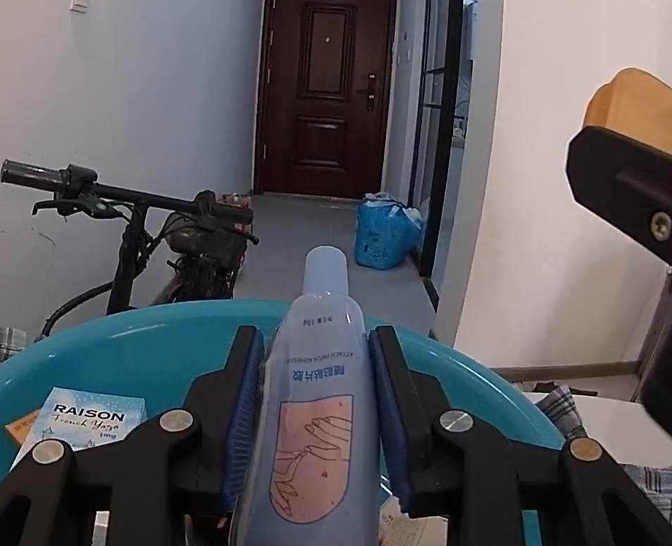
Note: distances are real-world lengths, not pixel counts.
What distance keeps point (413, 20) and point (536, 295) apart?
93.91 inches

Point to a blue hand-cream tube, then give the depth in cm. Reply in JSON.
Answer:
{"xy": [313, 456], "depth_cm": 8.4}

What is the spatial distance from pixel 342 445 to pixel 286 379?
23 mm

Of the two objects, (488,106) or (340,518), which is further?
(488,106)

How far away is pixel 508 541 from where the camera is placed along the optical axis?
0.050 m

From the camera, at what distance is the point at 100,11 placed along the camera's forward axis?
1.012 meters

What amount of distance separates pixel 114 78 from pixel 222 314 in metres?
1.293

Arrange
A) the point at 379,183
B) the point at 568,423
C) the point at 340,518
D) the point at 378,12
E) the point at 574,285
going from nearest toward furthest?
the point at 340,518 → the point at 568,423 → the point at 574,285 → the point at 378,12 → the point at 379,183

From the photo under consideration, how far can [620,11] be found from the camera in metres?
1.073

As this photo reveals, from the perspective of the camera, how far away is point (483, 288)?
58.75 inches

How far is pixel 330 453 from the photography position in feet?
0.278

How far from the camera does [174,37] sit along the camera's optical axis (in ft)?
5.369

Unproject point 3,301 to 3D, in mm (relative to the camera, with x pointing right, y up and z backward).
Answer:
(-794, -92, -823)

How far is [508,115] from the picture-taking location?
1.251 meters

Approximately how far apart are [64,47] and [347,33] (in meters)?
3.115

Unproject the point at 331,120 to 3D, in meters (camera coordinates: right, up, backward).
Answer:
(-0.032, 1.387, -3.798)

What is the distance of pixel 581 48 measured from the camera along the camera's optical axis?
3.756ft

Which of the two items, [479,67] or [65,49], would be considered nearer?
[65,49]
